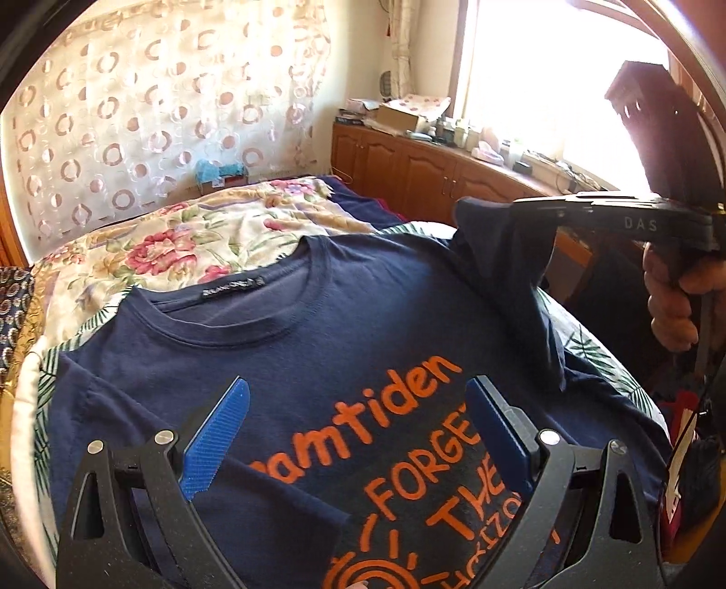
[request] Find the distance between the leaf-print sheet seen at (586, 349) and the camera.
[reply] 227 mm.
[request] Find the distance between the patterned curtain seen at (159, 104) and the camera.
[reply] 996 mm.
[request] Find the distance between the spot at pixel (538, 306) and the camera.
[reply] 197 mm.
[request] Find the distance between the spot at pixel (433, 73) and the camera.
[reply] 1351 mm.
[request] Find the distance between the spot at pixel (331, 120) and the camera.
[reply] 1749 mm.
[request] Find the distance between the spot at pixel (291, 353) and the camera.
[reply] 191 mm.
